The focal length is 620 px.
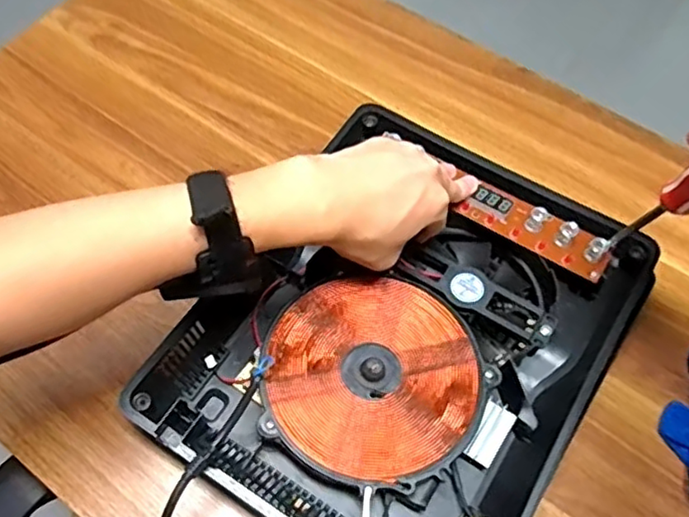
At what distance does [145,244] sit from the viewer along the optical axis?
0.335 metres

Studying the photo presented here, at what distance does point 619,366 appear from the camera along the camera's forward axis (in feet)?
1.718

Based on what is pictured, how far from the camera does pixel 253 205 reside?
365 mm

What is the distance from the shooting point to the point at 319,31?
2.286 ft

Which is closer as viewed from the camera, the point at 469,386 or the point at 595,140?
the point at 469,386

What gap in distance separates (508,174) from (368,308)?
17.2 centimetres

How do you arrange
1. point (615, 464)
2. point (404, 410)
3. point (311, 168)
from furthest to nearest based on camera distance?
point (615, 464), point (404, 410), point (311, 168)

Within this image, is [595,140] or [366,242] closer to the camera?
[366,242]

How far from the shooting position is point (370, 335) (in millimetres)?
459

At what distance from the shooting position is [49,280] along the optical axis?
314 millimetres

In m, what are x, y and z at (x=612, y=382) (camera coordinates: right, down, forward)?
(0.213, 0.100, 0.514)

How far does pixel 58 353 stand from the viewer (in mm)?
496

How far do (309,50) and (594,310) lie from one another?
390 millimetres

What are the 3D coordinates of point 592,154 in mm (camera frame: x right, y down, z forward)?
(237, -99, 641)

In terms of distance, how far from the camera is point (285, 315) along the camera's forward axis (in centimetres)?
46.3

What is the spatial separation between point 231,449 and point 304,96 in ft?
1.229

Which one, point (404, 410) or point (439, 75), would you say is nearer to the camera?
point (404, 410)

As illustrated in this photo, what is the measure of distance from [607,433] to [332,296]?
0.773ft

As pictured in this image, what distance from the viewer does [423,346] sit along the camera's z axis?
0.458 meters

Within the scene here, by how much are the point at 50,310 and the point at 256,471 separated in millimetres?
192

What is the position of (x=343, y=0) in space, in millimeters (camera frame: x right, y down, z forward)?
(-3, -283, 721)

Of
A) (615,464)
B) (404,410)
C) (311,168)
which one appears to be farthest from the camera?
(615,464)

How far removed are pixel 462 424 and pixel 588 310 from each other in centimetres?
15.5
